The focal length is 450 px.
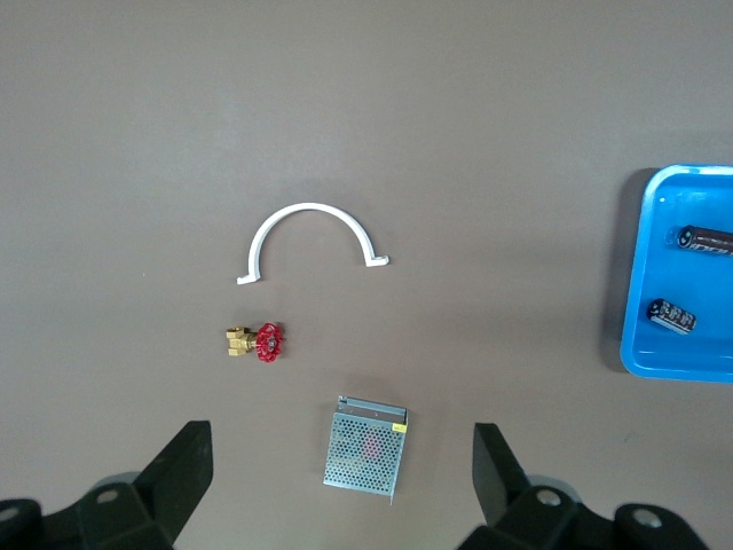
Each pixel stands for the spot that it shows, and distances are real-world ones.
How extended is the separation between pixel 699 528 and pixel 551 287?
409 millimetres

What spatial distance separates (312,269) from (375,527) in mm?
397

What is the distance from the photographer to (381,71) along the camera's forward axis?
545 millimetres

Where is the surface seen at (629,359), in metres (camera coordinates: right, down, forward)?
(0.326, 0.100, 0.554)

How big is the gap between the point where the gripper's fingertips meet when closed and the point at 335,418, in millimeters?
447

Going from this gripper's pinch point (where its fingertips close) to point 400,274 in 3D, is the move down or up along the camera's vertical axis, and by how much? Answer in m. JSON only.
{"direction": "up", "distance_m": 0.069}

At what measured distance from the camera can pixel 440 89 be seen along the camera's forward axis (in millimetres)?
544

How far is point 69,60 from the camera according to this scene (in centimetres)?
57.1

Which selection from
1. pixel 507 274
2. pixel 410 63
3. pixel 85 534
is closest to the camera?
pixel 85 534

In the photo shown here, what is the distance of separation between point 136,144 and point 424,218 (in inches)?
15.43

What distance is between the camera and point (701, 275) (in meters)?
0.556

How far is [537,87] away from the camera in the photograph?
53.5 centimetres

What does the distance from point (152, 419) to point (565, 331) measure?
601 millimetres

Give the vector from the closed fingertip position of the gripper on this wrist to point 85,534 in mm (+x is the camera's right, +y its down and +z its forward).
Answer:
(-49, -9, -73)

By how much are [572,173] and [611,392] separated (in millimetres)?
297

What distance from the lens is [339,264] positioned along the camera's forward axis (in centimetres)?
59.2

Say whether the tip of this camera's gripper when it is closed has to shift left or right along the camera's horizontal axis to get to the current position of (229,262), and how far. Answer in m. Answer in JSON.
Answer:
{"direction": "left", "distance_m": 0.181}

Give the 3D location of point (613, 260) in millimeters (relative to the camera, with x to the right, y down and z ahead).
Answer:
(311, -25, 565)

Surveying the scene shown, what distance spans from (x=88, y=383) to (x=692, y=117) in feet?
2.901

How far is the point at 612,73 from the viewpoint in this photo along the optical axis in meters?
0.526

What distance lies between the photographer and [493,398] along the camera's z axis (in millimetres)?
609

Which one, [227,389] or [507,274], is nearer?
[507,274]

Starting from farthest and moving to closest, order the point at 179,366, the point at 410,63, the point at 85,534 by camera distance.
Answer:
1. the point at 179,366
2. the point at 410,63
3. the point at 85,534

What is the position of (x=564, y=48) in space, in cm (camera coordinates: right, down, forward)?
(23.1, -27.6, 52.5)

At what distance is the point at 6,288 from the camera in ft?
2.078

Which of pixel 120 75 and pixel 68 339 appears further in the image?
pixel 68 339
